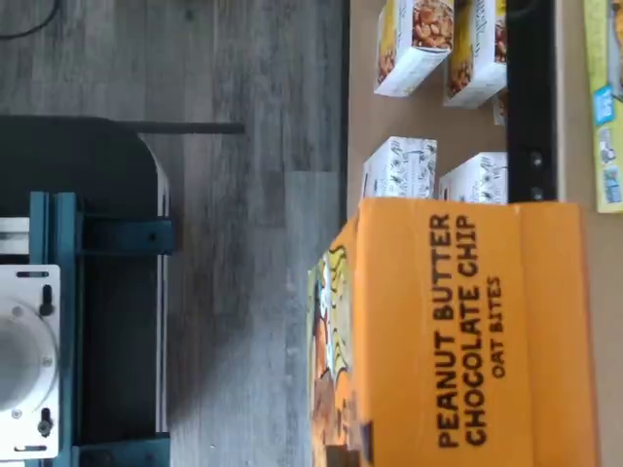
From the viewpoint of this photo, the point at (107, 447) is 61.2 centimetres away.
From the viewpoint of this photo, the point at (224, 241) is 101.1 centimetres away.
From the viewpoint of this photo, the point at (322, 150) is 105.2 centimetres away.
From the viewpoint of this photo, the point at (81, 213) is 61.8 centimetres away.
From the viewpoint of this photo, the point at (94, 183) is 66.4 centimetres away.
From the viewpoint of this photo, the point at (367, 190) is 92.1 centimetres away.
